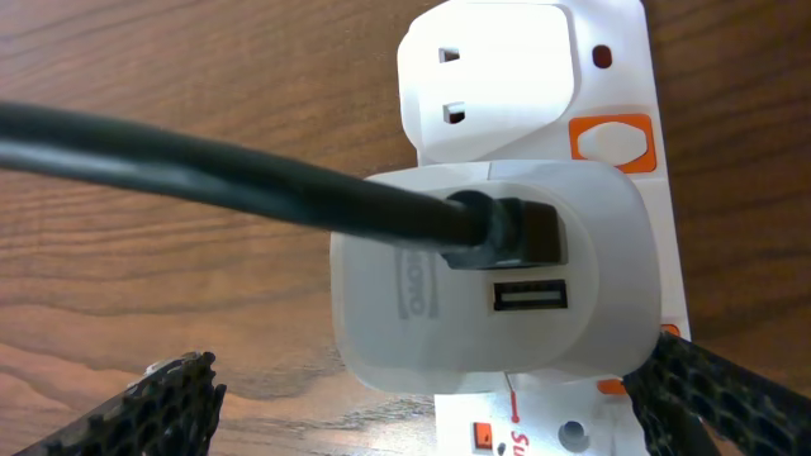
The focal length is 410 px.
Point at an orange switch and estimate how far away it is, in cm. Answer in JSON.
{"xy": [483, 430], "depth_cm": 11.0}
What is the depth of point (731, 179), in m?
0.117
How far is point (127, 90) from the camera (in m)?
0.206
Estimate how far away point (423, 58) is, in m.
0.119
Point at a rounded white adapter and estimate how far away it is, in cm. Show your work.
Location: (440, 327)
Endpoints: (333, 285), (656, 266)
Apparent size = √((656 − 333)² + (285 − 266)²) = 324 px
Physical size ≈ 6.5 cm
Depth = focal length × physical size ÷ apparent size = 410 × 6.5 ÷ 324 = 8.2 cm
